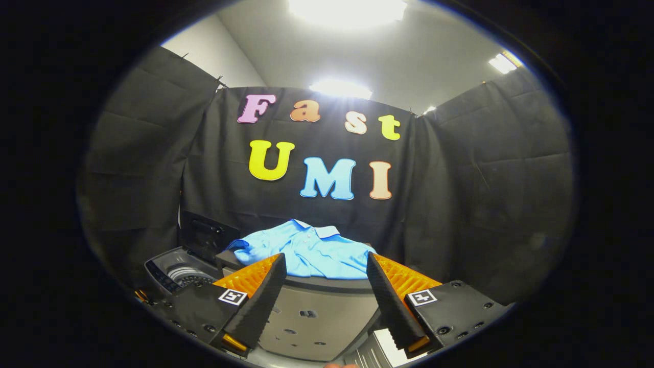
Report the point-to-point distance between the light blue polo shirt @ [311, 253] and the spot at pixel [305, 162]. In centimetres, please. Round it. Number only. Answer: 83
Straight-line distance, the spot at pixel [407, 108] to the spot at pixel [302, 85], in centimetres? Round it. Number only. Answer: 197
Now find how far the spot at pixel [255, 189] is from the spot at pixel [310, 122]. In centimetres, please. Round it. Number only. Answer: 68
What's the spatial distance between the spot at pixel [390, 75] and the spot at pixel [381, 223], in centimetres? Round it. Number only. Answer: 239
How far away from the viewer does the spot at pixel [381, 223] sit, in centimetres? Round it. Number only. Answer: 109
Of the light blue polo shirt @ [311, 253] and the spot at pixel [302, 85], which is a longer way from the camera? Answer: spot at pixel [302, 85]
I'm checking: the spot at pixel [407, 108] further than 260 cm from the camera? Answer: No.
Please report the distance between the lens and the spot at pixel [305, 162]. In centimetres, please. Round it. Number only. Answer: 111
